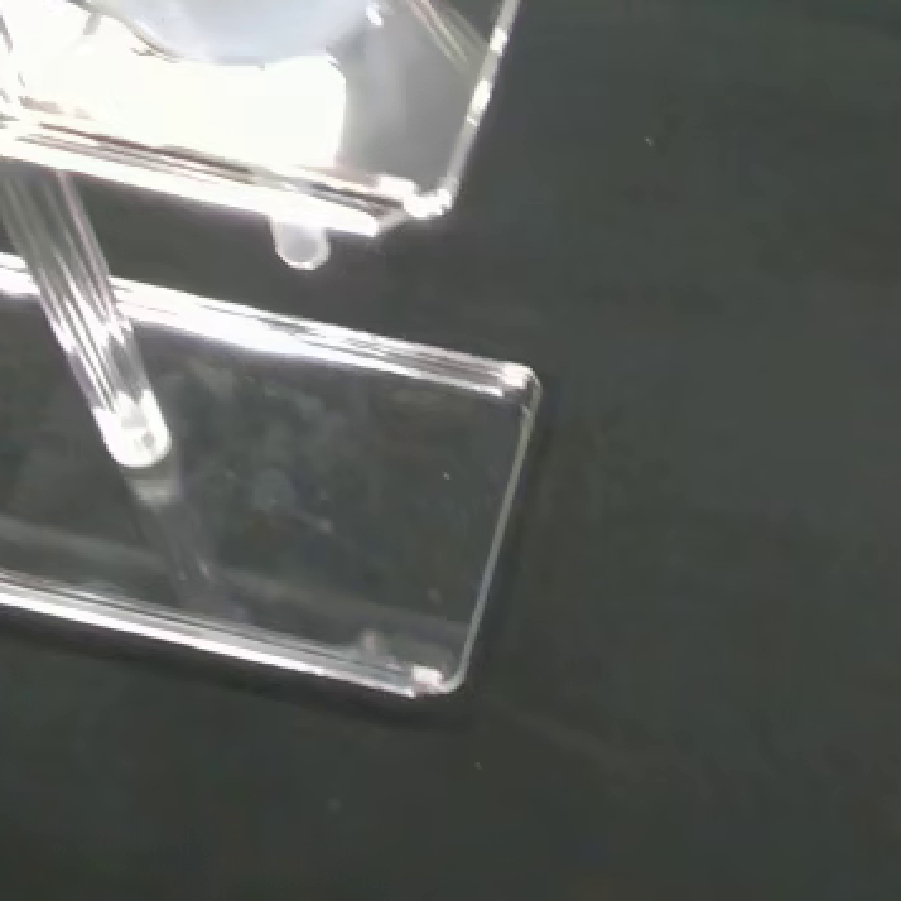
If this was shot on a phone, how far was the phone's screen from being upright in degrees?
~61 deg.

